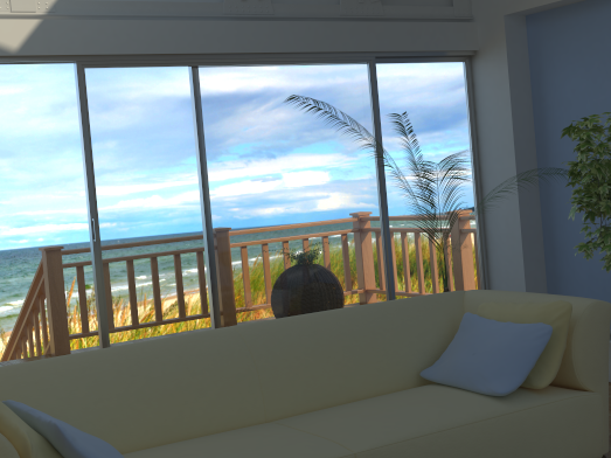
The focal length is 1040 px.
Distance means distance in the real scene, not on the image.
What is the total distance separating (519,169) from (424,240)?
2.72 ft

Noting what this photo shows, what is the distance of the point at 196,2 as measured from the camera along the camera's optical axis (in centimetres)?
638

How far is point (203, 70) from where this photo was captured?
6.43 m

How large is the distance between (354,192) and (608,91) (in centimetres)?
179

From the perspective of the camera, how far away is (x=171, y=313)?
6335 mm

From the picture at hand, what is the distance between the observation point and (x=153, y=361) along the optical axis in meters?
3.73

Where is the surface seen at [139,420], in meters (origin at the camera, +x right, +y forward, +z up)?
(-0.56, 3.60, -0.65)

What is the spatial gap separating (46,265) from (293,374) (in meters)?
4.51

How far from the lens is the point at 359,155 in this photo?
6981 mm

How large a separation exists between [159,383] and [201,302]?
2.76m

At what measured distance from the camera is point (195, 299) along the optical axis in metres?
6.41

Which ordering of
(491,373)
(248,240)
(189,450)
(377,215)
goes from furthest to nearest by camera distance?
1. (377,215)
2. (248,240)
3. (491,373)
4. (189,450)

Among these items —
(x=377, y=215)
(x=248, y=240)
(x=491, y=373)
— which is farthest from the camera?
(x=377, y=215)

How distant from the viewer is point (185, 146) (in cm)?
637

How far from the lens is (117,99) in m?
6.16

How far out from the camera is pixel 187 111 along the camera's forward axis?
6.38 m

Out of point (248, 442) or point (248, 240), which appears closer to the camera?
point (248, 442)

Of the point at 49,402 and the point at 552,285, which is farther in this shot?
the point at 552,285

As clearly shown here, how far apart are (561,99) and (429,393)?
3.69 metres

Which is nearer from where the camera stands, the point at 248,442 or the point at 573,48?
the point at 248,442

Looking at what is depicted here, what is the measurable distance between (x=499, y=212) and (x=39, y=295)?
3695 mm

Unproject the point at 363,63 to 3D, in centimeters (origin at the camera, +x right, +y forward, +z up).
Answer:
(40, 700, 112)

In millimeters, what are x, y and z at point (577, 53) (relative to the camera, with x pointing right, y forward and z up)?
(1822, 6811, 1177)
